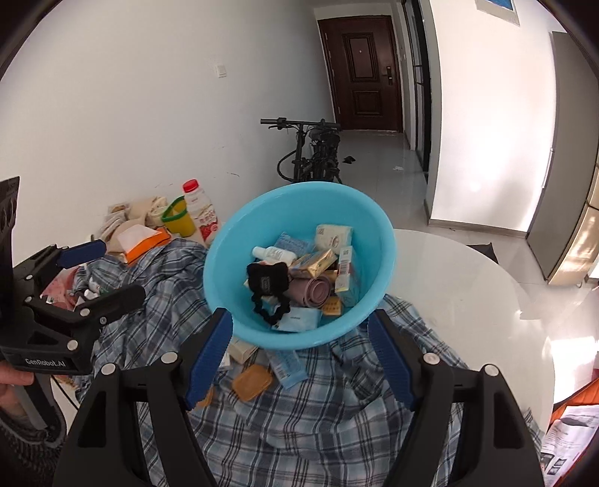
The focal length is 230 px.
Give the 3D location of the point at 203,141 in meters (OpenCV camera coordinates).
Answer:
(-0.505, -0.584, 1.049)

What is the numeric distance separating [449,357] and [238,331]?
0.965ft

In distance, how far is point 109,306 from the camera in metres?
0.10

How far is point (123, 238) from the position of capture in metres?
0.49

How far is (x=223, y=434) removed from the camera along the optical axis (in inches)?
10.07

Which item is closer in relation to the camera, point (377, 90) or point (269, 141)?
point (269, 141)

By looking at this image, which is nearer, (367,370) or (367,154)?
(367,370)

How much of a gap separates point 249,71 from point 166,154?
3.210ft

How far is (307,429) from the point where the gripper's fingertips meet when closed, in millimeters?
235

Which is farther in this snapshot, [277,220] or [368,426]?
[277,220]

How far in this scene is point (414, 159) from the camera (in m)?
2.52

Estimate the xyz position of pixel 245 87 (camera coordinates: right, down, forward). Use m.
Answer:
(-0.368, -1.134, 1.272)

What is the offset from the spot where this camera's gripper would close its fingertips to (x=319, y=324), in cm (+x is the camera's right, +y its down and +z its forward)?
(3.3, 8.0, 22.1)

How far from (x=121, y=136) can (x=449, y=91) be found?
1669 mm

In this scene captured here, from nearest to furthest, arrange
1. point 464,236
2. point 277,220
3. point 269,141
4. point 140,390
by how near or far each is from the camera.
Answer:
point 140,390
point 277,220
point 464,236
point 269,141

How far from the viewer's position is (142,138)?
703 millimetres

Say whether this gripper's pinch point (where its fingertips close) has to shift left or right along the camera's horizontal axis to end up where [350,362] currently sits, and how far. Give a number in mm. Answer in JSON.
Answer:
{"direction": "right", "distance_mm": 76}

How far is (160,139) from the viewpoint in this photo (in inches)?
31.24

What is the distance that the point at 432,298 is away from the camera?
375 mm

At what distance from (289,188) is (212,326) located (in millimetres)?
376

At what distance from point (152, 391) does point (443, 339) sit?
402 mm

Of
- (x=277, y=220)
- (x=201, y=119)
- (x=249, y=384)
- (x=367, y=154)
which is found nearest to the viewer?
(x=249, y=384)

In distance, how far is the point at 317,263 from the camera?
33.7 centimetres

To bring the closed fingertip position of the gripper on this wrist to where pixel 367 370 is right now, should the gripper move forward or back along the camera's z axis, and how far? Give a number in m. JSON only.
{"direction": "forward", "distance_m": 0.161}

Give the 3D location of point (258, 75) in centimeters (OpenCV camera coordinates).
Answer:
(-30.8, -134.3, 136.2)

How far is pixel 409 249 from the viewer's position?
18.66 inches
